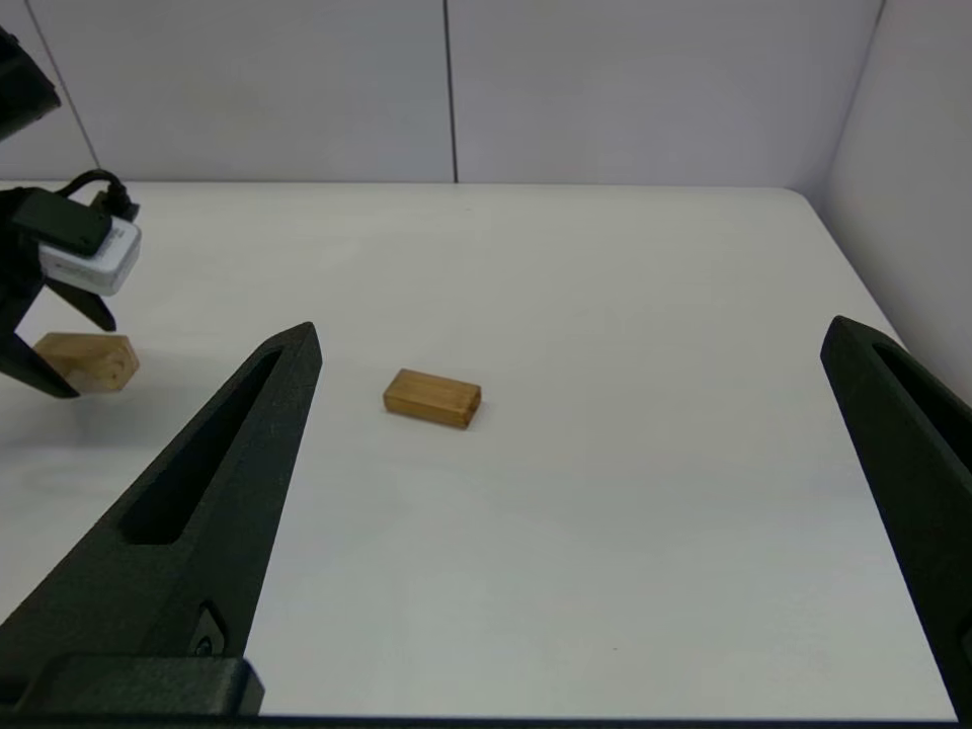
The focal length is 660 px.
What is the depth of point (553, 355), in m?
0.457
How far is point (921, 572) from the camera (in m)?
0.091
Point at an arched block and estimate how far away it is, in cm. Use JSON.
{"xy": [88, 360], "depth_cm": 41.0}
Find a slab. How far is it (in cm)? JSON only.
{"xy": [432, 398], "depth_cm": 40.5}
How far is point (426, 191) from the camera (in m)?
0.675
